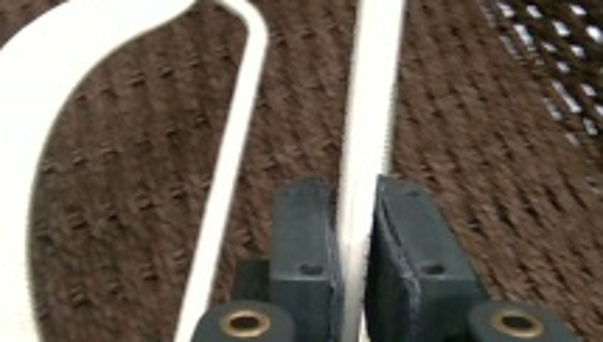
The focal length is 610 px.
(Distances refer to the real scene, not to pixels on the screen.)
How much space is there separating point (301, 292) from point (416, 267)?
0.015m

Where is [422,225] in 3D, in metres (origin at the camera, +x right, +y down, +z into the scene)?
(0.018, 0.008, 0.091)

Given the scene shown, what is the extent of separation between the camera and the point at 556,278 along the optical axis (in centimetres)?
21.8

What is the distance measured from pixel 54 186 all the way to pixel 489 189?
161 millimetres

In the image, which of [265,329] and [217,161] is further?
[217,161]

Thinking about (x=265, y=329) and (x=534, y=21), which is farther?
(x=534, y=21)

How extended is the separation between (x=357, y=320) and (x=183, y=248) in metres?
0.128

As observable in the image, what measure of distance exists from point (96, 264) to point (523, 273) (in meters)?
0.149

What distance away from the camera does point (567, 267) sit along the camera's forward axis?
0.220 metres

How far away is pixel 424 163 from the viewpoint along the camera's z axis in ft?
0.776

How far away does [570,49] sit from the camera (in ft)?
0.796

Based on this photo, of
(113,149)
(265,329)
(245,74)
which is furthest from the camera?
(245,74)

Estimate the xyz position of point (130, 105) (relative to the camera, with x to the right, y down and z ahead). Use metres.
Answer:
(-0.066, -0.025, 0.235)

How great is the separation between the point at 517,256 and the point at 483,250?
1.2 cm

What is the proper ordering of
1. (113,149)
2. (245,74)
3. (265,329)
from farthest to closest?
(245,74)
(113,149)
(265,329)

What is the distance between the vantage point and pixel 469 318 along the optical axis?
2.87 inches

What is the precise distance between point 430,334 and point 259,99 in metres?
0.176

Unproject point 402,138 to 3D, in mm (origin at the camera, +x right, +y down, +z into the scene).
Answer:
(39, -12, 241)

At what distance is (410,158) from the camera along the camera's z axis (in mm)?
237

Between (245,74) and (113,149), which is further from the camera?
(245,74)

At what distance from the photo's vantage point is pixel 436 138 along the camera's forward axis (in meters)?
0.242

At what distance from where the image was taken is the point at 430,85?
0.837 feet

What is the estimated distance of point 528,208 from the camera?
23.1 centimetres
